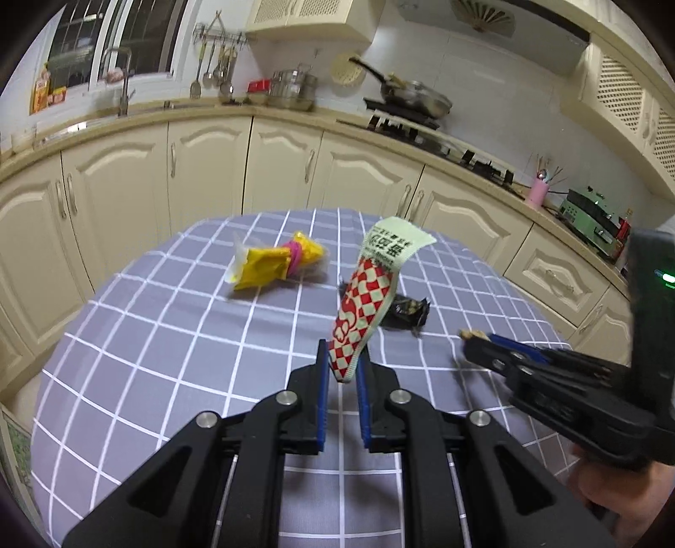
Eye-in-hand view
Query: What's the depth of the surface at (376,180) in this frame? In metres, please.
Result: 0.866 metres
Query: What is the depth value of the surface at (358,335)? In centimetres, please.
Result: 10.2 centimetres
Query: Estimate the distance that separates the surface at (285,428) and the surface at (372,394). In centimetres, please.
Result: 3.2 centimetres
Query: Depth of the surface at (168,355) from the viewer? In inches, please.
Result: 5.5 inches
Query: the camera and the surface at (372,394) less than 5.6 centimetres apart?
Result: no
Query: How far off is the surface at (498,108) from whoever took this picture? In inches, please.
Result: 35.1 inches
